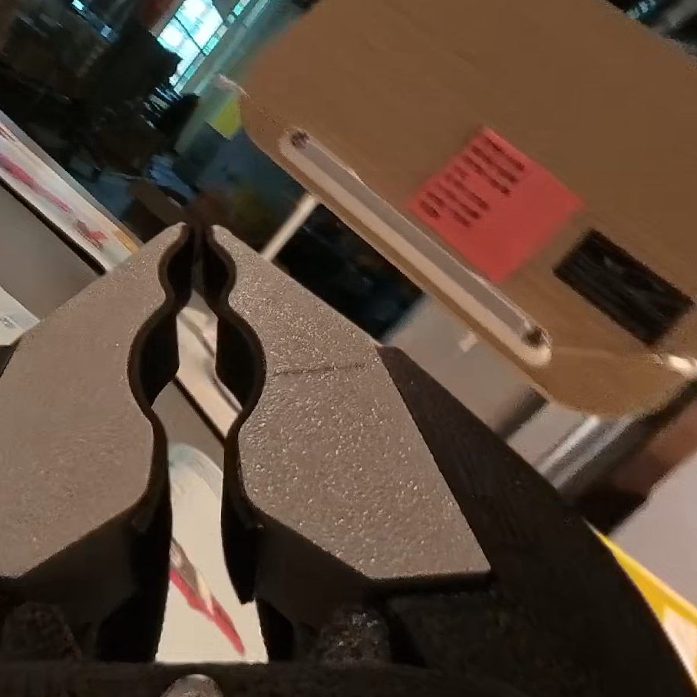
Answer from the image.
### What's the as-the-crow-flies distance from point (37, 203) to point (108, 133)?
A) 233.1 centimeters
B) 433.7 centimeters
B

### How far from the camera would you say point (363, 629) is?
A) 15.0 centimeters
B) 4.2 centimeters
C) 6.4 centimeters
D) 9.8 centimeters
C

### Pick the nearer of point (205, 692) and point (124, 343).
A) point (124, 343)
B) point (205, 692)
B

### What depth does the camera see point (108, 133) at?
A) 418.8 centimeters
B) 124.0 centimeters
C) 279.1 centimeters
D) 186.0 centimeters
A

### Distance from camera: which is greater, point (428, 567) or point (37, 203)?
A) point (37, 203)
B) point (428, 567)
A

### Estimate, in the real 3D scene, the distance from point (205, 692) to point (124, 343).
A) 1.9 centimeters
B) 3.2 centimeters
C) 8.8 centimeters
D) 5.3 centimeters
D

